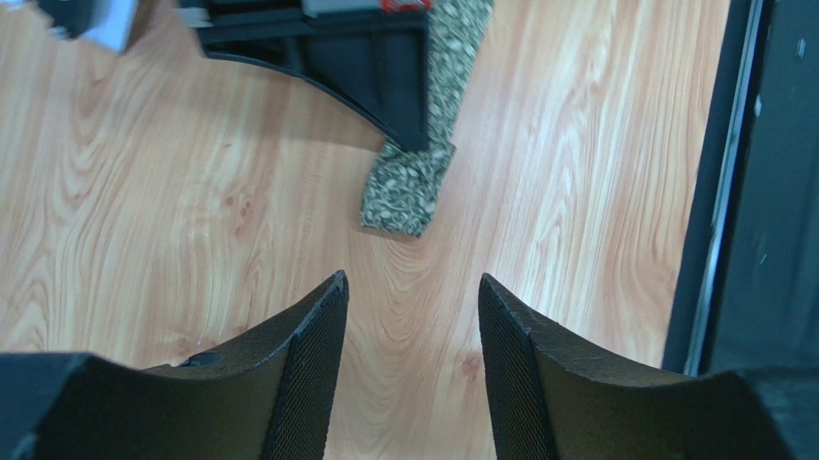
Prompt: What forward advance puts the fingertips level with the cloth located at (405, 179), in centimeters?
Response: Still 9.6 cm.

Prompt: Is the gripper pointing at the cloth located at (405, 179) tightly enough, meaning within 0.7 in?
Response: no

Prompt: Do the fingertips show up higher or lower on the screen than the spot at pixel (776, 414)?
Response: The fingertips are higher in the photo.

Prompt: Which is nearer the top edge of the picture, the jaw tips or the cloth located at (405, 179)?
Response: The cloth located at (405, 179) is nearer the top of the picture than the jaw tips.

